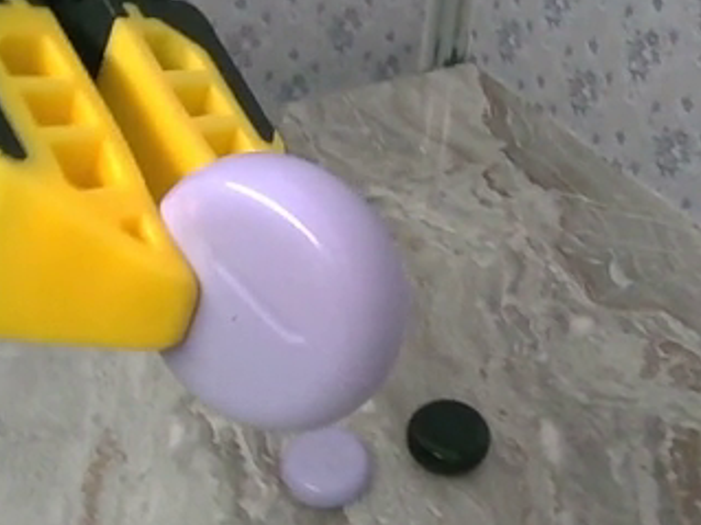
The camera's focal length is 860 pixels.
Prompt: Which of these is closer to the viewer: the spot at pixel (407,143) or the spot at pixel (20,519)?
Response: spot at pixel (20,519)

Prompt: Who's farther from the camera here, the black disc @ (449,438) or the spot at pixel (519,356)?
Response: spot at pixel (519,356)

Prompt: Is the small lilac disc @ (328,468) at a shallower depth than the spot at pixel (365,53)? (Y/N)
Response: Y

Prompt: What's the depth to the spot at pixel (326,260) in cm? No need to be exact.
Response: 14

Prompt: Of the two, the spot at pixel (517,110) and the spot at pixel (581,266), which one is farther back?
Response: spot at pixel (517,110)

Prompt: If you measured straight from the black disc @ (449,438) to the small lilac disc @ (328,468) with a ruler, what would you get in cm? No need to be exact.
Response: 7

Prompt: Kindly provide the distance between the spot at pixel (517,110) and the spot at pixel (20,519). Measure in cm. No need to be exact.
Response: 58

